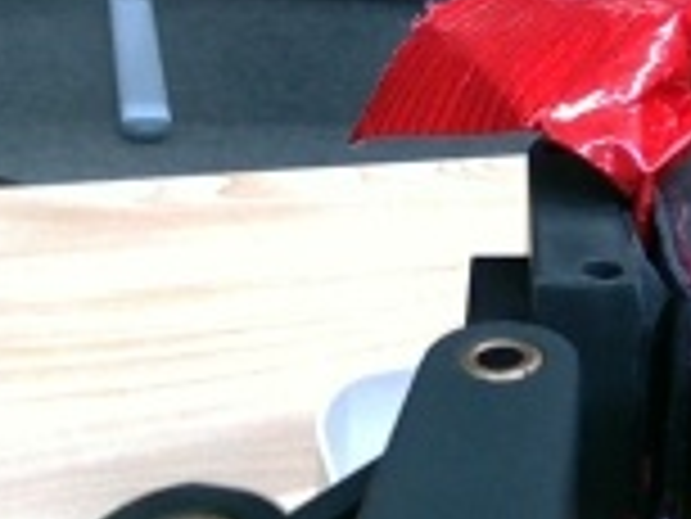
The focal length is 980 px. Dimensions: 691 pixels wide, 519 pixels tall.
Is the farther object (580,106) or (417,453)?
(580,106)

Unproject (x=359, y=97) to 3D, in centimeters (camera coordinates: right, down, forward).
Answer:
(2.7, -28.0, 169.5)

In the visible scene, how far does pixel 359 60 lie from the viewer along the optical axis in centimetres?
176.9

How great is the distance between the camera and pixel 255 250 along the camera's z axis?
48.6cm

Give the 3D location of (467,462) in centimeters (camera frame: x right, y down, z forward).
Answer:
(0.8, 1.3, 6.2)

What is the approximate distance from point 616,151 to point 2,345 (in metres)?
0.374

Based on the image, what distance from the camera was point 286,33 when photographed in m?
1.790

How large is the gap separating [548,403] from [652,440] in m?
0.023

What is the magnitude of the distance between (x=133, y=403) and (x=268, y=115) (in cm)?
123.2

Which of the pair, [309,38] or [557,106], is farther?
[309,38]

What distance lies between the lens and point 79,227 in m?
0.478

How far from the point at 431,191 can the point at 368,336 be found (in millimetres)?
112

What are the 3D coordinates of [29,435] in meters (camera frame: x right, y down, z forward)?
(-0.115, 0.064, 0.401)

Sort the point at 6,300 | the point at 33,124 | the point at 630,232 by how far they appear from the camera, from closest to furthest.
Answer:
the point at 630,232 → the point at 6,300 → the point at 33,124

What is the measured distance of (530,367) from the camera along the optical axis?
7.2 centimetres

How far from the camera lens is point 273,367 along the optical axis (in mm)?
439

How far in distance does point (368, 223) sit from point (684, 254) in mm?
431

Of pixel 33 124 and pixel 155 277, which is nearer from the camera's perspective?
pixel 155 277

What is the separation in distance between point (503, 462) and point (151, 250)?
426mm

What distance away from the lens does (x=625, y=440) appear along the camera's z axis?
0.263 ft

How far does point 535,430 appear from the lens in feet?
0.211

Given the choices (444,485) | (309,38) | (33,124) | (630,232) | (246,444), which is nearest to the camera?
(444,485)

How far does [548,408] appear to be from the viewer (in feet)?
0.218
